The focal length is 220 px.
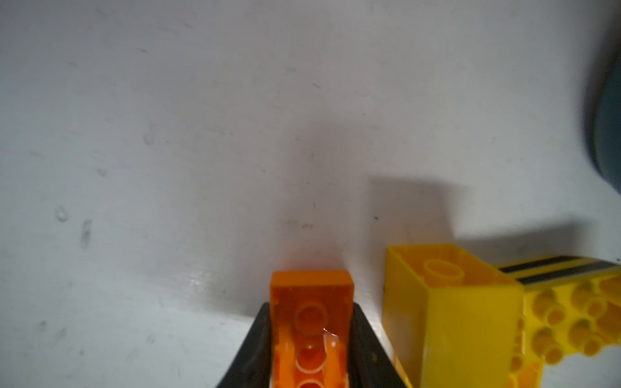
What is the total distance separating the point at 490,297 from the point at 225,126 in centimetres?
10.6

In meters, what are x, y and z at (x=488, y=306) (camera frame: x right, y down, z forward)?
(0.057, 0.035, 0.069)

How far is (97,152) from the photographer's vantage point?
3.24 inches

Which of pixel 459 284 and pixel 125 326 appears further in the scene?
pixel 125 326

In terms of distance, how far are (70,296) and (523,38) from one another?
20.7cm

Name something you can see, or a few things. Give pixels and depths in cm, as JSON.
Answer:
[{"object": "yellow brick", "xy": [450, 302], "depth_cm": 6.8}, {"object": "small orange brick", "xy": [310, 290], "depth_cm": 8.1}]

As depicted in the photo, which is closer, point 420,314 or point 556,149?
point 420,314

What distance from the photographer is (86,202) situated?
8.5 cm

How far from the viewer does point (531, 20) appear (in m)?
0.084

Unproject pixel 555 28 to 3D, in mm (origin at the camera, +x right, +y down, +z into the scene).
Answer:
(97, -59, 85)

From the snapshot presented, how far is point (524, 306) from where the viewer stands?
0.280 ft

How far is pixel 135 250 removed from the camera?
0.294 feet

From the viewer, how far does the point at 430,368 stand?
2.78 inches

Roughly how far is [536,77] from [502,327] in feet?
0.297

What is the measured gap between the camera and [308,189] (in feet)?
0.297

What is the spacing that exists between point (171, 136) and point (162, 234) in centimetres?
3.7

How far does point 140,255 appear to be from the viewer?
90 mm
